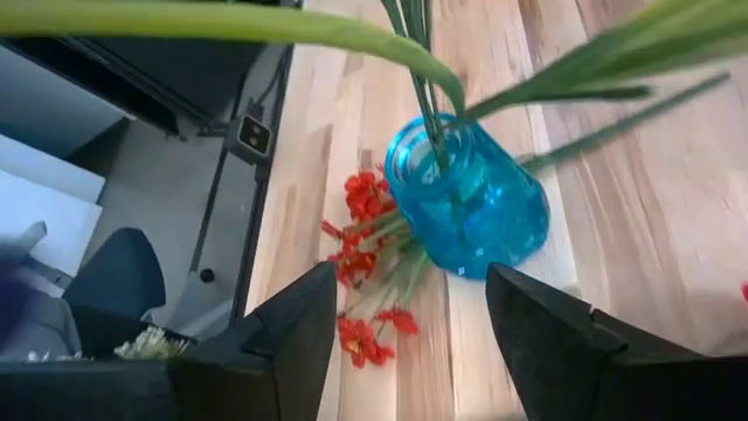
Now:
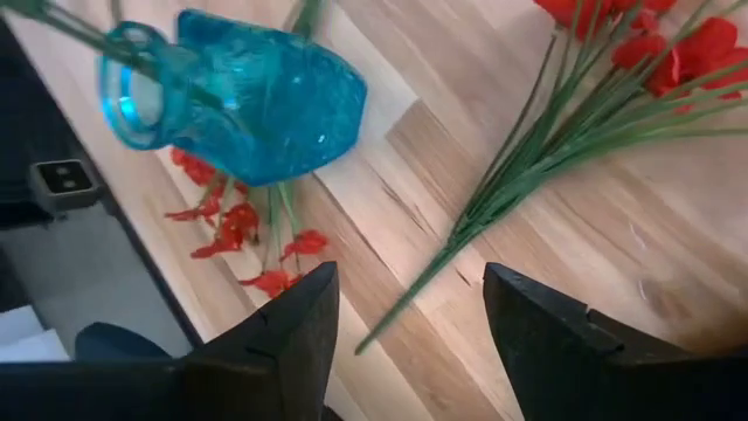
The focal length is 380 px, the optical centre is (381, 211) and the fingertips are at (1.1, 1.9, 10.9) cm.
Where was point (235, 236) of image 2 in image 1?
[344, 269]
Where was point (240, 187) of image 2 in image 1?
[379, 240]
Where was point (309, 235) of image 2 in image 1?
[406, 316]
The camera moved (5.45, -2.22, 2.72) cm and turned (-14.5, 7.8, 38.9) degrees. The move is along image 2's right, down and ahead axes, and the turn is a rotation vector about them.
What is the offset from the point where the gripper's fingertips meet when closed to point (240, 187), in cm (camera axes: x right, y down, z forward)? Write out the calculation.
Match in image 1: (379, 240)
Lens distortion: small
Without the rotation = (379, 240) rotated by (14.5, -7.8, -38.9) degrees = (317, 162)
Disparity in x = 317 - 240 = 77 px
Pixels from centre = 317 - 381 = -64 px
Depth = (focal length * move right - pixels from centre * move ahead) / disparity = (380 * 5.45 - (-64) * 2.72) / 77 = (2071 - (-174.08)) / 77 = 2245.08 / 77 = 29.2 cm
Right of the camera = (x - centre x) * depth / focal length = (240 - 381) * 29.2 / 380 = -10.8 cm
Down from the camera = (y - centre y) * depth / focal length = (187 - 211) * 29.2 / 380 = -1.8 cm
From the fingertips = (right, down, depth) - fingertips = (-10.8, -1.8, 29.2) - (1.1, 1.9, 10.9) = (-11.9, -3.7, 18.3) cm
Would the fingertips close on that exact spot? no
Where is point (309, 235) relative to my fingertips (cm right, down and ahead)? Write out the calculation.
Match in image 1: (406, 316)
Lens distortion: small
Without the rotation = (406, 316) rotated by (14.5, -7.8, -38.9) degrees = (385, 203)
Disparity in x = 385 - 309 = 76 px
Pixels from centre = 385 - 381 = 4 px
Depth = (focal length * move right - pixels from centre * move ahead) / disparity = (380 * 5.45 - 4 * 2.72) / 76 = (2071 - 10.88) / 76 = 2060.12 / 76 = 27.1 cm
Right of the camera = (x - centre x) * depth / focal length = (309 - 381) * 27.1 / 380 = -5.1 cm
Down from the camera = (y - centre y) * depth / focal length = (235 - 211) * 27.1 / 380 = 1.7 cm
From the fingertips = (right, down, depth) - fingertips = (-5.1, 1.7, 27.1) - (1.1, 1.9, 10.9) = (-6.2, -0.2, 16.2) cm
Would the fingertips close on that exact spot? no
